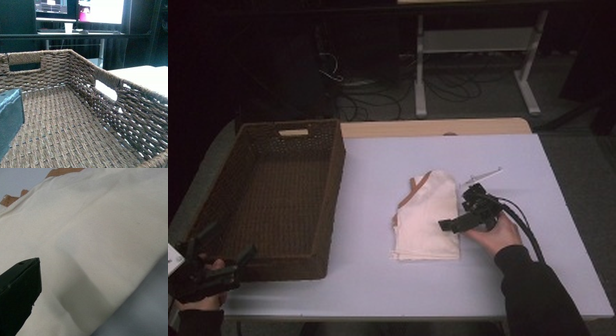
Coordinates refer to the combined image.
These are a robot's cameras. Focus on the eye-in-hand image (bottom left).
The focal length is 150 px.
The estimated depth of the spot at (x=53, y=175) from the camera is 15.6 cm.
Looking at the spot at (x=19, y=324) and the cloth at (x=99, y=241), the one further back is the cloth at (x=99, y=241).
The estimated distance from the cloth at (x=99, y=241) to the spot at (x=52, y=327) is 7.0 cm.
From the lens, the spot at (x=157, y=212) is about 10.1 cm away.
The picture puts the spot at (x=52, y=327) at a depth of 10.7 cm.
